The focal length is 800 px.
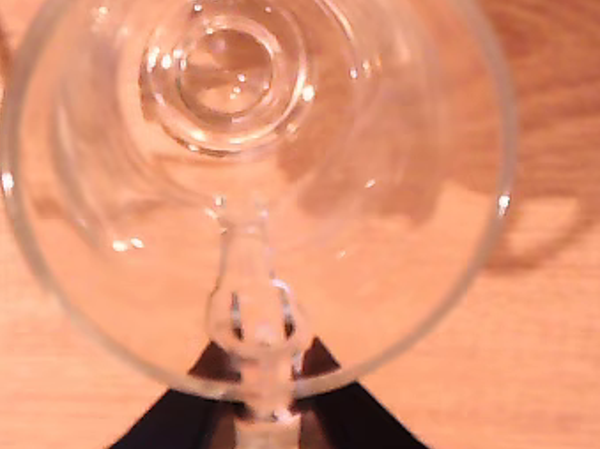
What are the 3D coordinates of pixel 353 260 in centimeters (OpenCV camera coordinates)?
(1.5, 1.0, 22.3)

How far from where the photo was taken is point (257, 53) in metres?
0.201

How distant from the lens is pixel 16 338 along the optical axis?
218 millimetres

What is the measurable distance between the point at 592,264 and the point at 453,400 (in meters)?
0.056

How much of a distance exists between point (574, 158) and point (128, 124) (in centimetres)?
12.1

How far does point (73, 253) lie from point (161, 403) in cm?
11.5

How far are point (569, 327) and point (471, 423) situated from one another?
0.040 m

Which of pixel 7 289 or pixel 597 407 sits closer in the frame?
pixel 7 289

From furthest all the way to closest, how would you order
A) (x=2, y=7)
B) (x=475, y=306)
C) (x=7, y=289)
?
(x=475, y=306), (x=7, y=289), (x=2, y=7)

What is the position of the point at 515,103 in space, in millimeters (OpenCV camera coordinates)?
(58, -33, 219)

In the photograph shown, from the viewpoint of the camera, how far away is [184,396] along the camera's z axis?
0.355ft

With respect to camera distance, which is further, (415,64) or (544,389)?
(544,389)

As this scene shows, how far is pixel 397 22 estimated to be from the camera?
0.675ft

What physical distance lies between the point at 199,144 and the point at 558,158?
3.88 inches

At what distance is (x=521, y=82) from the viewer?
0.218m

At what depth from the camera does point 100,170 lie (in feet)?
0.675

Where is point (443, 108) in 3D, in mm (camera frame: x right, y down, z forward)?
(38, -31, 215)

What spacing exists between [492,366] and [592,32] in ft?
0.321

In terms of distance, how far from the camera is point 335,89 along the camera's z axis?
8.22 inches

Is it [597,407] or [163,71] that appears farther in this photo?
[597,407]

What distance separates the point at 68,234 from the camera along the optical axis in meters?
0.210

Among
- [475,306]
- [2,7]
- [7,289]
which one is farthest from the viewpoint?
[475,306]

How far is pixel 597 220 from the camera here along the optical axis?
0.762ft
